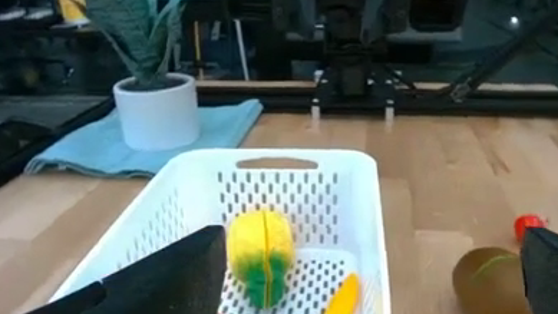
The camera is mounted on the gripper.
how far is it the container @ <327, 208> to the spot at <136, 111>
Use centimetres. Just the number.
29.3
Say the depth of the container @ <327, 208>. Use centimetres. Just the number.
35.3
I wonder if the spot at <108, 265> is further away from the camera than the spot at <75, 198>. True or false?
false
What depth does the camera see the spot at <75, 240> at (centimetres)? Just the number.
40.8
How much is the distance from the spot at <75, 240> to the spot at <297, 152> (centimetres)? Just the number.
20.8
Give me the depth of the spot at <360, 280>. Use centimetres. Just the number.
31.1
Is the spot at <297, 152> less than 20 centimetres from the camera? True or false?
false
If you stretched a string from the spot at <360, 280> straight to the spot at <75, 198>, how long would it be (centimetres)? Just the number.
30.4
